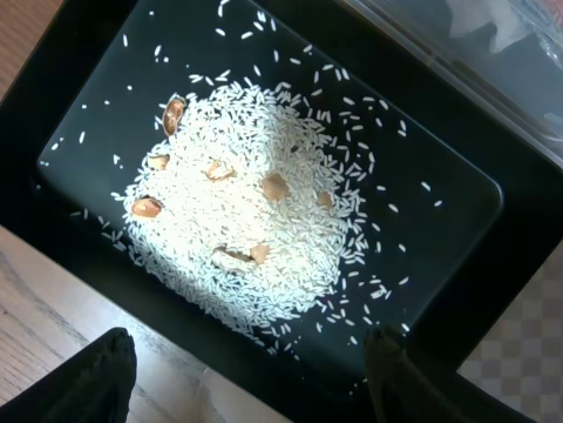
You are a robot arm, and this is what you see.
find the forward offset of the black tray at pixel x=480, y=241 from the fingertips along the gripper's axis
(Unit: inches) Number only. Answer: 5.1
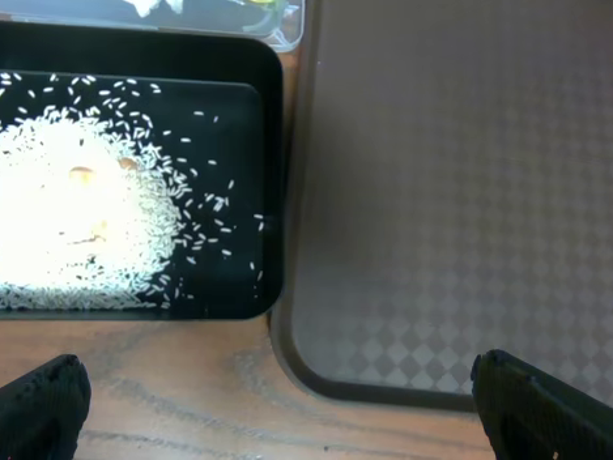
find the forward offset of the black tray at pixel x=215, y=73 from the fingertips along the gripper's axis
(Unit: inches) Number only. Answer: 10.3
